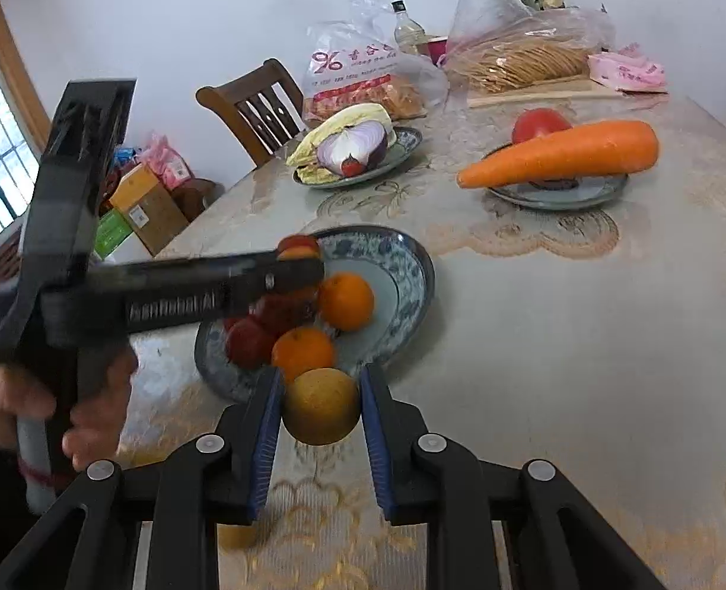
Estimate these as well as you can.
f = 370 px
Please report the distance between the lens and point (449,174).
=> 36.5 cm
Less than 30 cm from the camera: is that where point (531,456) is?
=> yes
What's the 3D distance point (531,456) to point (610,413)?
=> 4.5 cm
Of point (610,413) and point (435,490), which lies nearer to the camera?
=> point (435,490)
